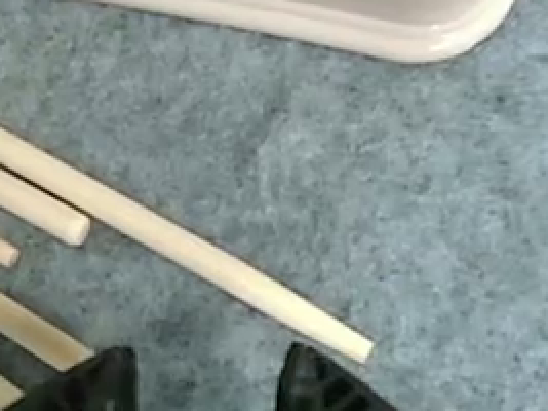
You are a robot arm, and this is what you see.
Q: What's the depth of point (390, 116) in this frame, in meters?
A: about 0.162 metres
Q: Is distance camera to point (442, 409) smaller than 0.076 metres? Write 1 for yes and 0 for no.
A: 0
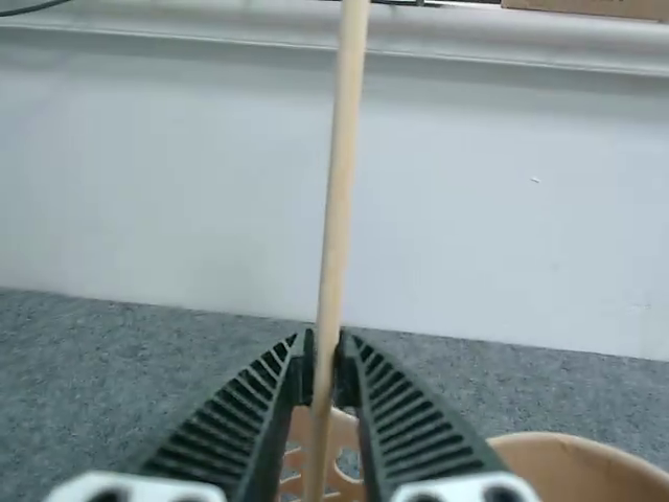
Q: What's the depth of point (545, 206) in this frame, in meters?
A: about 0.367 metres
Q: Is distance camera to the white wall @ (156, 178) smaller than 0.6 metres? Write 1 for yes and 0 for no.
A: 1
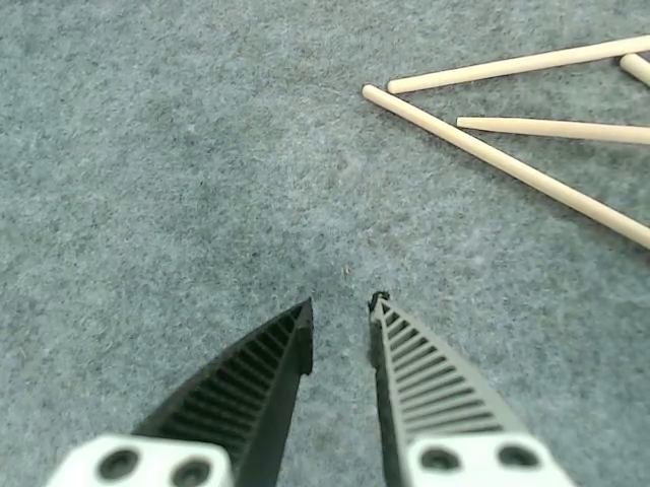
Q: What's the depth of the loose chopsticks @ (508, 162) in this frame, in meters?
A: about 0.166 metres
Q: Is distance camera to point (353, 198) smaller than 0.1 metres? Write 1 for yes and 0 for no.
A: 0
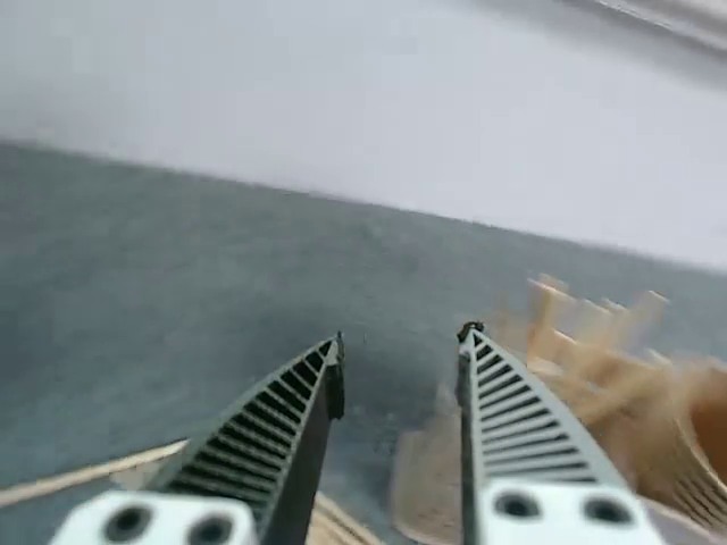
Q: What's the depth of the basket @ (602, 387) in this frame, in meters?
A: about 0.254 metres
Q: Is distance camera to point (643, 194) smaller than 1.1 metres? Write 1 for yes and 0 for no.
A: 1
